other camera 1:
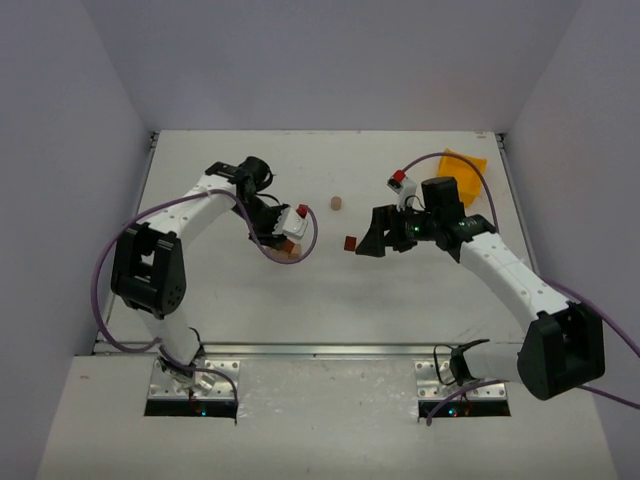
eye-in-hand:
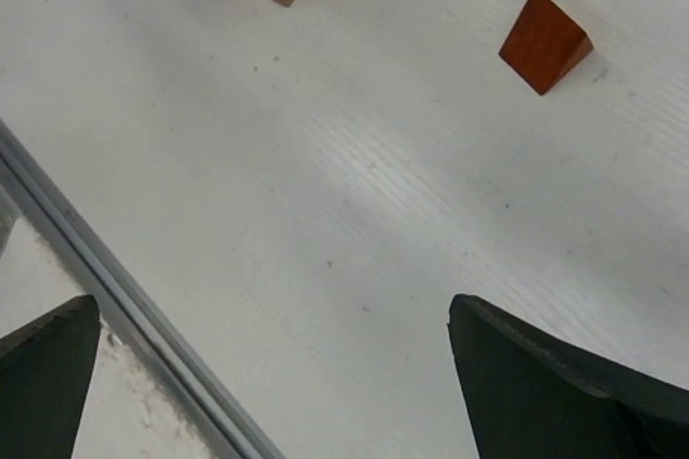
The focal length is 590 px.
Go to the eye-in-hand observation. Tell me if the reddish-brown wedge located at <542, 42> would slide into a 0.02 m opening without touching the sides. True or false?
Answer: False.
